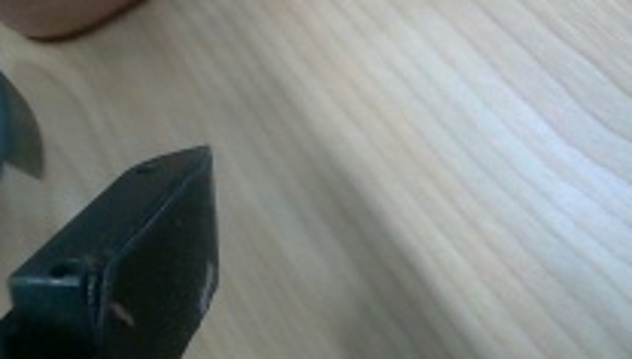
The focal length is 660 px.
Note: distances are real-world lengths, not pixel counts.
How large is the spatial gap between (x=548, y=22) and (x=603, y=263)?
0.217ft

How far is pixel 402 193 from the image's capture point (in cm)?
15.0

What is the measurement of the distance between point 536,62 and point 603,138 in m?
0.027

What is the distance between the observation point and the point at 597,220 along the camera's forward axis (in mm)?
132

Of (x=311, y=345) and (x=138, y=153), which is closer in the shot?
(x=311, y=345)

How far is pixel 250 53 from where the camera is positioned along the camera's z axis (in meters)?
0.188

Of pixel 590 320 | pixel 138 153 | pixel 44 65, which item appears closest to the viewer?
pixel 590 320

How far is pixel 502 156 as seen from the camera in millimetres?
146

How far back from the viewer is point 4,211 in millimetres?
185

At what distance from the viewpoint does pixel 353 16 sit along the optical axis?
0.600 ft

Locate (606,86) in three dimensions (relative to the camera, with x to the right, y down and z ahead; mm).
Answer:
(68, -22, 147)

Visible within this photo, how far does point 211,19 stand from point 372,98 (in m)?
0.062

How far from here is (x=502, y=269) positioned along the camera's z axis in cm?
13.3

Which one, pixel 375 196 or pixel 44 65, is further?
pixel 44 65

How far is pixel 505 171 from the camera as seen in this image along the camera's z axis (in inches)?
5.67

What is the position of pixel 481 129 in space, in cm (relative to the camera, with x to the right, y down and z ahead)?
(3.9, -1.2, 15.2)

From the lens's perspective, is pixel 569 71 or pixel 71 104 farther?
pixel 71 104

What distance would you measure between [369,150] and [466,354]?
0.178 ft

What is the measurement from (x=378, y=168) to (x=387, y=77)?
2.7cm

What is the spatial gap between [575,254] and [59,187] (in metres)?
0.132

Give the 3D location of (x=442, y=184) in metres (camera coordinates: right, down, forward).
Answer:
(0.029, 0.001, 0.148)

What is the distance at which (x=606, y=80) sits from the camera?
14.8cm

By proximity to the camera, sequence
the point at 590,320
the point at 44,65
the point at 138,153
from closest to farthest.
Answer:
the point at 590,320, the point at 138,153, the point at 44,65
